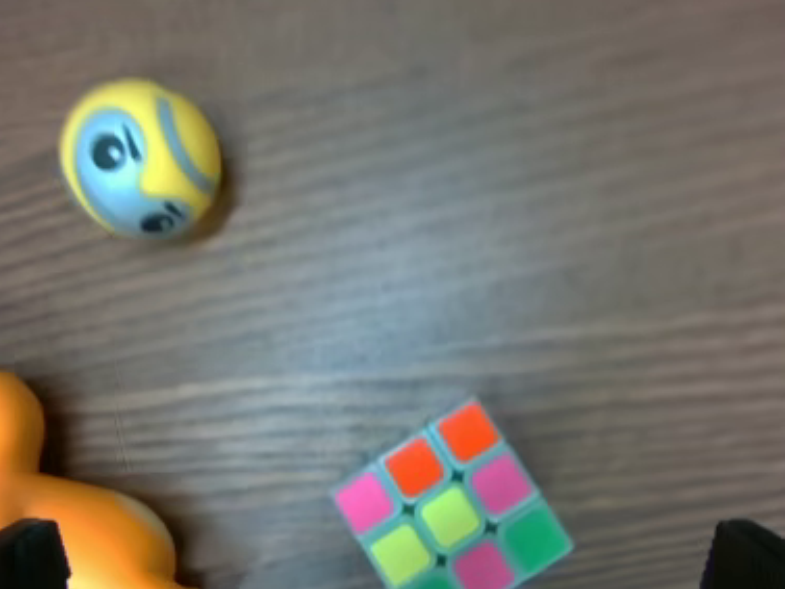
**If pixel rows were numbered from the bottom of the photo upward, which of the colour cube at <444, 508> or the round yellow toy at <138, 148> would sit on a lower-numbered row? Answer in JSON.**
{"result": "the colour cube"}

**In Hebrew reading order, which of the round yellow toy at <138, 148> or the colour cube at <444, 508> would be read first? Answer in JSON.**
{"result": "the colour cube"}

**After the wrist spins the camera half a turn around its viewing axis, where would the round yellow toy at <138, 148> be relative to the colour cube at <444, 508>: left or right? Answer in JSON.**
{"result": "right"}

